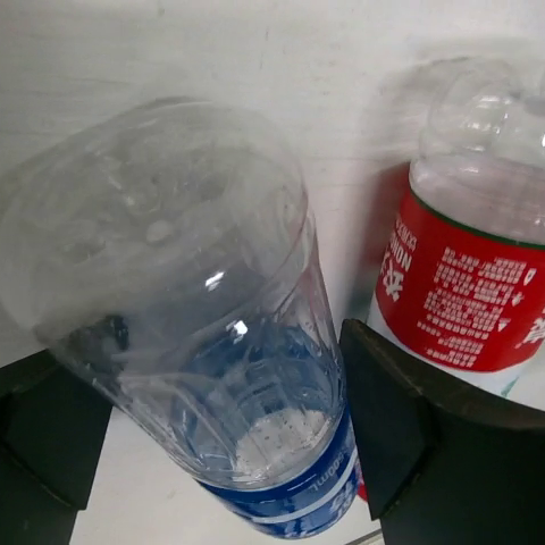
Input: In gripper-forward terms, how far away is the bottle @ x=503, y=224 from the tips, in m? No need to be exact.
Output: 0.01 metres ahead.
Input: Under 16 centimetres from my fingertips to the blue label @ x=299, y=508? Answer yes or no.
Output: yes
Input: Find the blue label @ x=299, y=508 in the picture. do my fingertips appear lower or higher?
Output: The fingertips are higher in the picture.
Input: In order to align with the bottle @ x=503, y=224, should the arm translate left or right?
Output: I'd say right.
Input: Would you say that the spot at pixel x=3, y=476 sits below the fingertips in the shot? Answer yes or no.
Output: Yes.
